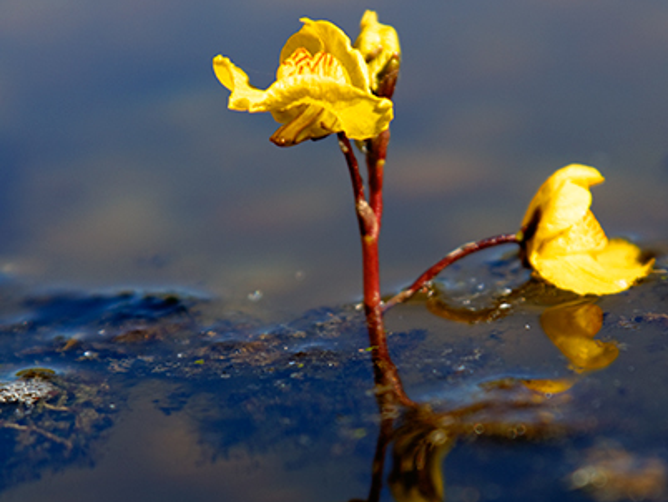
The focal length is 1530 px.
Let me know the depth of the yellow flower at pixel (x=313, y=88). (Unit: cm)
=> 16 centimetres
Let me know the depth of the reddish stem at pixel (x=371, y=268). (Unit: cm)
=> 18 centimetres
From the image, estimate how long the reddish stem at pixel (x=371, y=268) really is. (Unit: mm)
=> 32 millimetres
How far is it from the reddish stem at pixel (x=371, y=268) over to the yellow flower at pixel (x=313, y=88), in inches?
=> 1 inch
